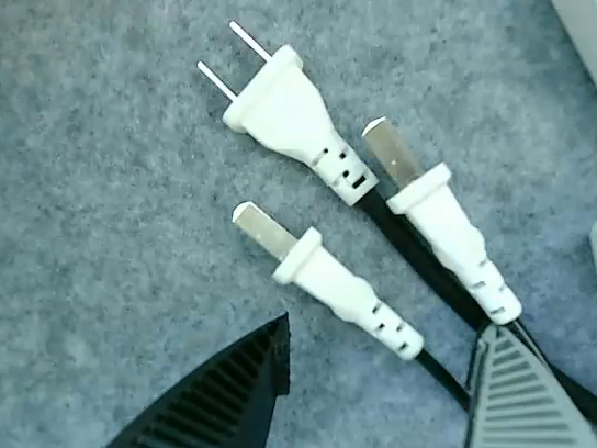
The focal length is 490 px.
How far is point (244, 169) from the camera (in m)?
0.131
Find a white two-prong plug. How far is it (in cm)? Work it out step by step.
Pixel: (280, 109)
Edge pixels: (254, 137), (319, 95)
Apparent size = √((319 − 254)² + (137 − 95)²) = 77 px
True size ≈ 1.9 cm
Distance from the camera = focal length × true size ÷ apparent size = 490 × 1.9 ÷ 77 = 12.1 cm
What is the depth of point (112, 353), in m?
0.140
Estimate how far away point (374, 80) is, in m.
0.124
